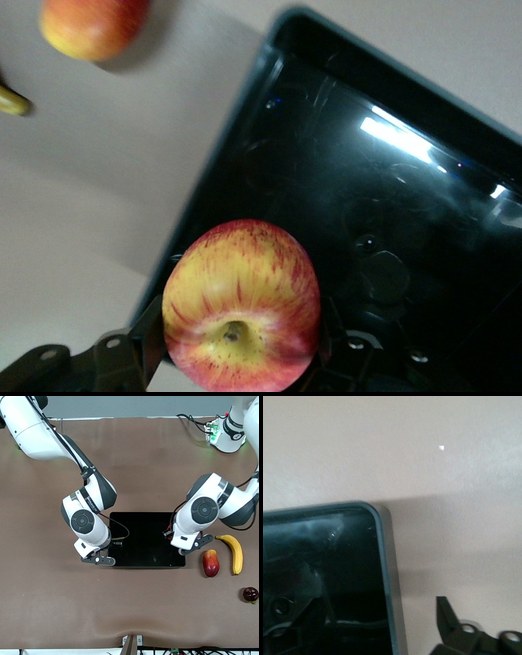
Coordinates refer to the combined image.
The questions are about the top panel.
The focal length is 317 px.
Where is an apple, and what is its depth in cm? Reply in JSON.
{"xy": [241, 286], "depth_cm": 11.9}
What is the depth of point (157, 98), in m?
0.265
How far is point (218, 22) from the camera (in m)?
0.243
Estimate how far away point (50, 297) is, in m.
0.337
